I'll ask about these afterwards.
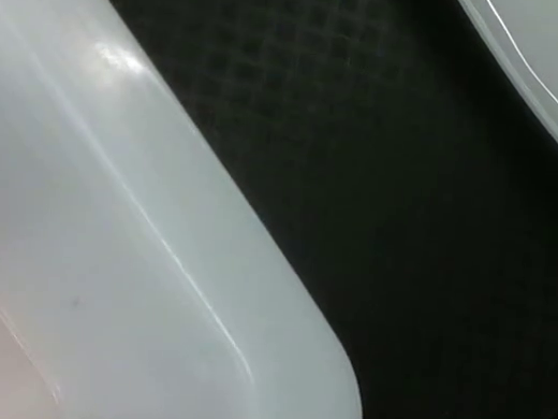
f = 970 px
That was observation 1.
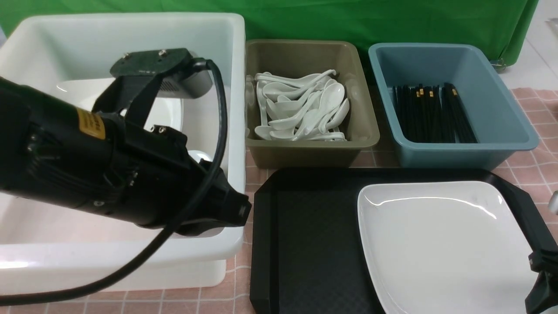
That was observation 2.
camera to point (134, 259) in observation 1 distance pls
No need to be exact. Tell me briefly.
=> 194 millimetres.
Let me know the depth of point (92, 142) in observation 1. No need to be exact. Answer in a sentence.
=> I'd say 184 millimetres.
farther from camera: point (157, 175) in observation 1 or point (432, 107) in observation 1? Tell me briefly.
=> Looks like point (432, 107) in observation 1.
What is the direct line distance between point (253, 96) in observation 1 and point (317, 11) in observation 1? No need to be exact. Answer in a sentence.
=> That's roughly 45 millimetres.
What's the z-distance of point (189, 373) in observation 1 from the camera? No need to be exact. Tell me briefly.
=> About 201 millimetres from the camera.
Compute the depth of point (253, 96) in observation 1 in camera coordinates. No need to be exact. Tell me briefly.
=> About 356 millimetres.
